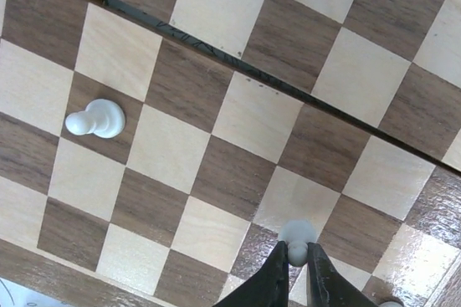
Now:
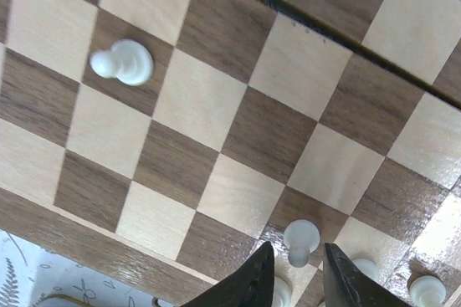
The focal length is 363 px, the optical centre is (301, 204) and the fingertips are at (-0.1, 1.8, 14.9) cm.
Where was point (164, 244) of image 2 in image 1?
[142, 281]
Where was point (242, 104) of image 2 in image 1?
[207, 151]
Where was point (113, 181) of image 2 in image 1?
[92, 223]
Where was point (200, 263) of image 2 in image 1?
[176, 298]
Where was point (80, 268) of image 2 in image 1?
[64, 305]
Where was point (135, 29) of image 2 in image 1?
[107, 89]
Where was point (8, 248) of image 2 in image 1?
out of view
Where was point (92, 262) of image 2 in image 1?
[75, 299]
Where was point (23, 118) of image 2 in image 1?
[8, 169]
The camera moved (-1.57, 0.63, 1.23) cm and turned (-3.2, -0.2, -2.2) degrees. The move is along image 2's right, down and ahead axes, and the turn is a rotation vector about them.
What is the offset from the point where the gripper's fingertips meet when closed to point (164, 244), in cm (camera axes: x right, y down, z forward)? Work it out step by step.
Match in image 1: (142, 281)
Lens distortion: small
With the camera's turn undone = (142, 281) rotated by (3.2, 0.2, 2.2) degrees = (143, 254)
Parallax in x = 143 - 164 = -21 px
Pixels from centre = 143 - 301 = -158 px
Depth = (focal length * move right - pixels from centre * move ahead) / parallax = (363 * (-1.57) - (-158) * 1.23) / (-21) = (-569.91 - (-194.34)) / (-21) = -375.57 / (-21) = 17.9 cm
Right of the camera = (x - centre x) * depth / focal length = (164 - 301) * 17.9 / 363 = -6.8 cm
Down from the camera = (y - centre y) * depth / focal length = (244 - 204) * 17.9 / 363 = 2.0 cm
From the fingertips = (right, down, depth) - fingertips = (-6.8, 2.0, 17.9) - (-0.1, 1.8, 14.9) = (-6.7, 0.2, 3.0) cm
Between the fingers? no
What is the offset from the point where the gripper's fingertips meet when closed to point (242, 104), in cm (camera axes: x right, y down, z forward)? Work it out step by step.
Match in image 1: (207, 151)
Lens distortion: small
With the camera's turn undone = (207, 151) rotated by (3.2, 0.2, 2.2) degrees = (210, 127)
Parallax in x = 210 - 242 = -32 px
Pixels from centre = 210 - 301 = -91 px
Depth = (focal length * move right - pixels from centre * move ahead) / parallax = (363 * (-1.57) - (-91) * 1.23) / (-32) = (-569.91 - (-111.93)) / (-32) = -457.98 / (-32) = 14.3 cm
Right of the camera = (x - centre x) * depth / focal length = (242 - 301) * 14.3 / 363 = -2.3 cm
Down from the camera = (y - centre y) * depth / focal length = (104 - 204) * 14.3 / 363 = -3.9 cm
From the fingertips = (right, down, depth) - fingertips = (-2.3, -3.9, 14.3) - (-0.1, 1.8, 14.9) = (-2.2, -5.7, -0.6) cm
Between the fingers? no
